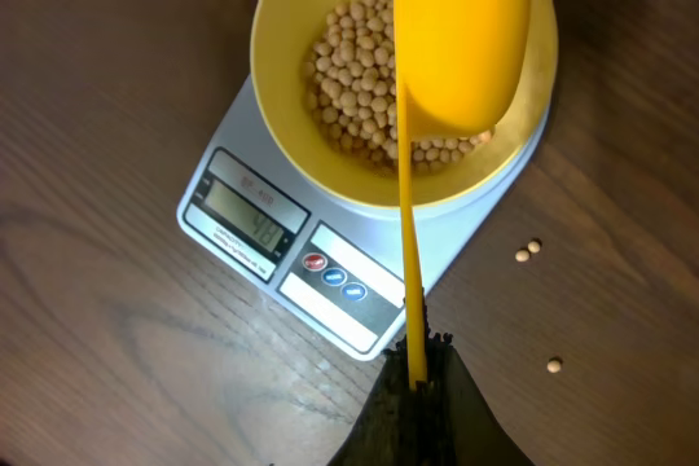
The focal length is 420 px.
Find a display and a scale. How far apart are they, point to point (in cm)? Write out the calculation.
Display: pixel (223, 201), depth ~ 24.7 cm
Scale: pixel (312, 245), depth ~ 24.3 cm
Difference across the image ~ 6.0 cm
Depth difference = 24.7 - 24.3 = 0.4 cm
Straight-line distance = sqrt(difference across the image**2 + depth difference**2) = sqrt(6.0**2 + 0.4**2) = 6.0 cm
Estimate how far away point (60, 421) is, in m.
0.306
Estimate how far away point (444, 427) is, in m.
0.062
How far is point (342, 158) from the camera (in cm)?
19.3
